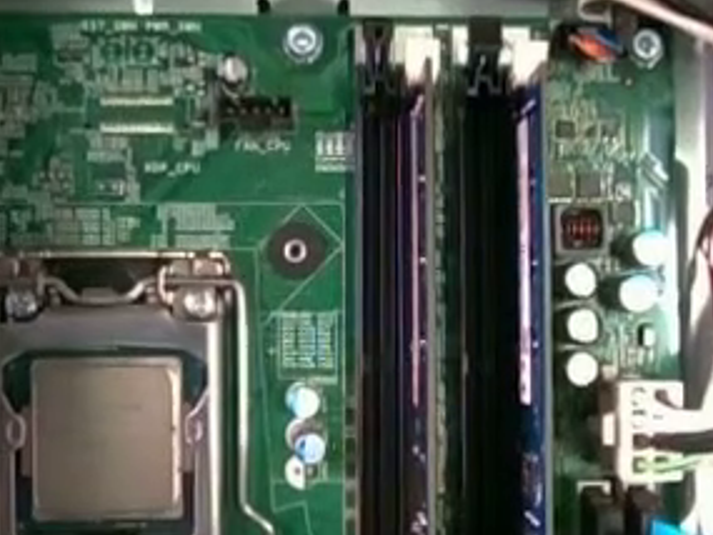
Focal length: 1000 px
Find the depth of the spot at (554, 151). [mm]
209 millimetres.
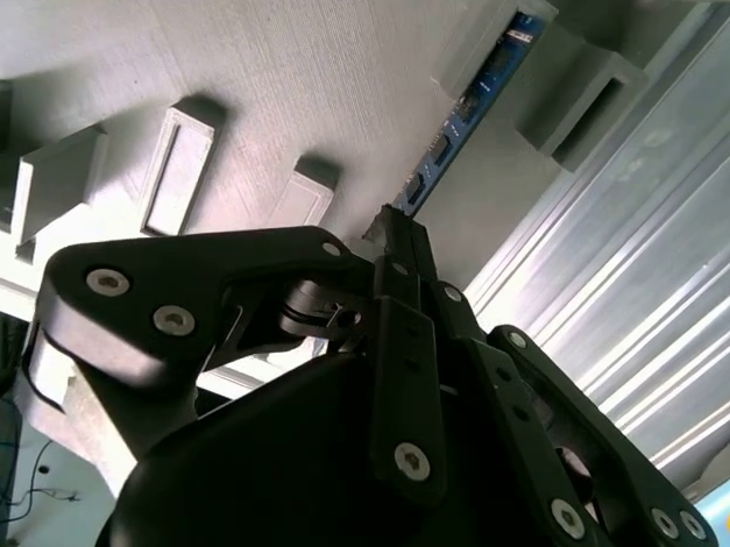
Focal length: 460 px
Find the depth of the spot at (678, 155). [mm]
177 millimetres.
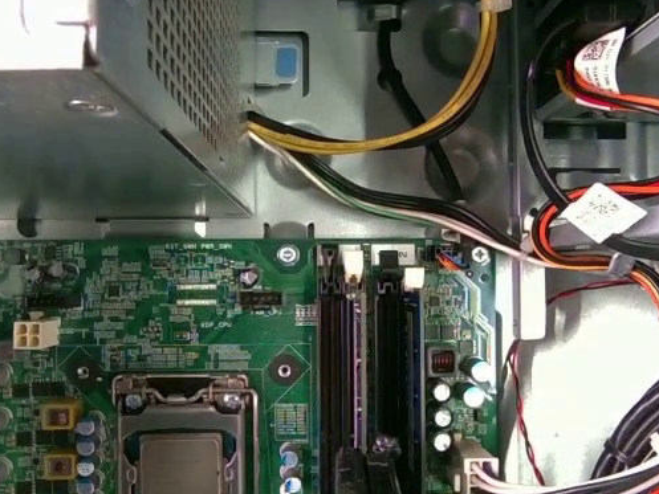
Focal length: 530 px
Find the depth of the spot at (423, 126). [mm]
161 millimetres.
